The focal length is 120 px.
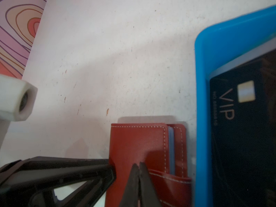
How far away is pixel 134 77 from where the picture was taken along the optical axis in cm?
15.1

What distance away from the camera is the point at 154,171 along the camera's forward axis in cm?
9.7

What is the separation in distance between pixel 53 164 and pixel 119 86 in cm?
10.8

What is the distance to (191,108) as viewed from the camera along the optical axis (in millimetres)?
109

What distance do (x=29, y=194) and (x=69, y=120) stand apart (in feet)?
0.452

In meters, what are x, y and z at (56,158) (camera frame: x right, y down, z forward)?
(-0.086, 0.055, 0.123)

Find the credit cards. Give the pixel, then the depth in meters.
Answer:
(256, 125), 0.063 meters

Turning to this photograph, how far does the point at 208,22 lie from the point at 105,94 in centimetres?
14.7

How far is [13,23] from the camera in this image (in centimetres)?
43.3

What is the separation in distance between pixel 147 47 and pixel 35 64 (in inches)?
15.87

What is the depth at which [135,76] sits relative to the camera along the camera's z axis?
0.494 ft

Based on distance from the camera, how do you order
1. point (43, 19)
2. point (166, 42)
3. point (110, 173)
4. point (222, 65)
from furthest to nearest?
point (43, 19)
point (166, 42)
point (110, 173)
point (222, 65)

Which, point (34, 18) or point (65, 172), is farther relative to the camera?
point (34, 18)

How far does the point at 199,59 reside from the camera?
0.246 ft

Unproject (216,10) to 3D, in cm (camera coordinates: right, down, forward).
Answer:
(7.9, -8.7, 11.7)

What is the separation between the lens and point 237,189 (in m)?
0.068

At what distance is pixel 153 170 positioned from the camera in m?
0.098

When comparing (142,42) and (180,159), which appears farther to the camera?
(142,42)
